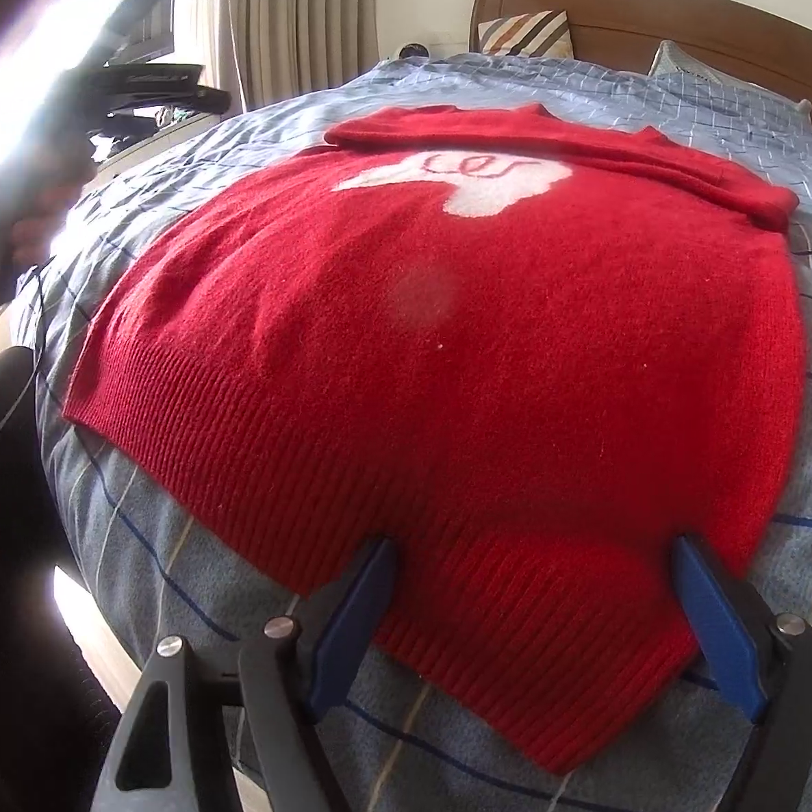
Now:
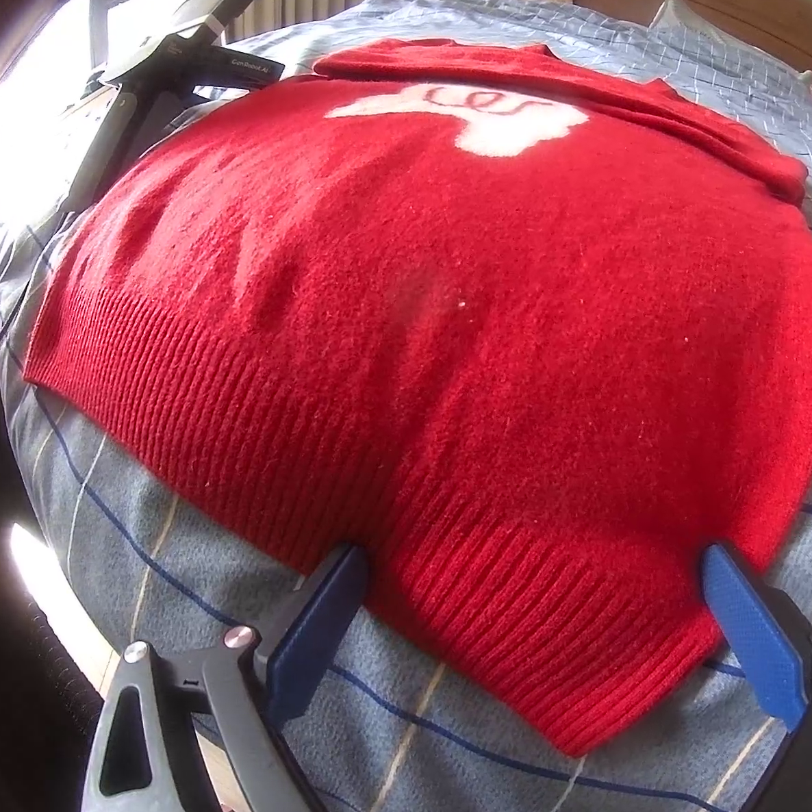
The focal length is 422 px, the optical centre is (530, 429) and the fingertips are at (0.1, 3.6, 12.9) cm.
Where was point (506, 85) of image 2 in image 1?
[498, 148]
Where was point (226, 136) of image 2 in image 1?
[246, 210]
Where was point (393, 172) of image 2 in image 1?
[386, 238]
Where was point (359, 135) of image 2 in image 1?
[360, 206]
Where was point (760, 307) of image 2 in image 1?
[725, 329]
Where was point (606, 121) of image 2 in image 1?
[589, 173]
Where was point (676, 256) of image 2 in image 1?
[639, 290]
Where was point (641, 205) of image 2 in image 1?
[608, 248]
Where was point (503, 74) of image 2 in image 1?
[495, 138]
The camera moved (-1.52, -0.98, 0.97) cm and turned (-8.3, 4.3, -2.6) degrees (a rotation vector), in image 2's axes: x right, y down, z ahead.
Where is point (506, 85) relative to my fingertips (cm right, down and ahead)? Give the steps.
Match in image 1: (498, 148)
Lens distortion: too large to triangulate
Depth ~ 19.8 cm
Right of the camera ~ -1.5 cm
Down from the camera ~ -21.4 cm
Offset = (right, down, depth) - fingertips = (-1.5, -21.4, 19.8) - (0.1, 3.6, 12.9) = (-1.6, -25.0, 6.9) cm
Between the fingers? no
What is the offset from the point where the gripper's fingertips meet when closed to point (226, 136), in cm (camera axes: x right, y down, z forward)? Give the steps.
Match in image 1: (246, 210)
Lens distortion: too large to triangulate
Depth ~ 13.3 cm
Right of the camera ~ -15.6 cm
Down from the camera ~ -15.0 cm
Offset = (right, down, depth) - fingertips = (-15.6, -15.0, 13.3) - (0.1, 3.6, 12.9) = (-15.7, -18.6, 0.4) cm
Between the fingers? no
